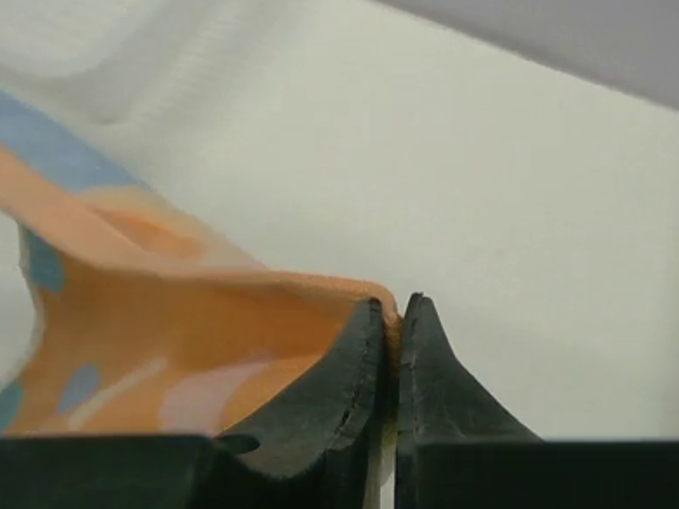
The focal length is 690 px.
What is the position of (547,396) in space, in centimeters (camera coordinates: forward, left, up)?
(44.9, -13.9, -9.5)

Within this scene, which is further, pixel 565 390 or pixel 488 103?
pixel 488 103

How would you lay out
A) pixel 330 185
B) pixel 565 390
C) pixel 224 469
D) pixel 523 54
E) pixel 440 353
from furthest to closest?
pixel 523 54 → pixel 330 185 → pixel 565 390 → pixel 440 353 → pixel 224 469

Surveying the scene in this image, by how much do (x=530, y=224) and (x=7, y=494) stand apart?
1.650 feet

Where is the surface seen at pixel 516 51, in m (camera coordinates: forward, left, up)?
(0.592, -0.158, 0.181)

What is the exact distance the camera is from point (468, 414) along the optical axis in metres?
0.084

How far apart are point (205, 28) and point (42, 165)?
0.410 m

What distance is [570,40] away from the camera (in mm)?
555

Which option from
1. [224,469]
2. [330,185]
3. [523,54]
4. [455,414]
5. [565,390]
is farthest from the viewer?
[523,54]

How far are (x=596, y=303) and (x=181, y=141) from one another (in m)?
0.340

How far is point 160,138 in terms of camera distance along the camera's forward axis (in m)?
0.556

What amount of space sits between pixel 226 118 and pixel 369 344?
0.476 metres

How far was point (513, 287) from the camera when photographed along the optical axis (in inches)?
19.17

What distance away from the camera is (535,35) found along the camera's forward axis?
1.863 feet

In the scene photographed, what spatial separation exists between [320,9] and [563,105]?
0.770 ft

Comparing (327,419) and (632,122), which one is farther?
(632,122)

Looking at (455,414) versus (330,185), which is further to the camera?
(330,185)

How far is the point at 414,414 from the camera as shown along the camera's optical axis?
8.5 centimetres

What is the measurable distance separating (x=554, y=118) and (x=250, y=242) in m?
0.269

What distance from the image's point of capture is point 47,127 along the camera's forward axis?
24.8 centimetres

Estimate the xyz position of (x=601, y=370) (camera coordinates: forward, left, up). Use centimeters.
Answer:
(45.6, -17.9, -8.0)

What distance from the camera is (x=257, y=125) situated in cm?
55.9

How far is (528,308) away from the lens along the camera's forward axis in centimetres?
47.9
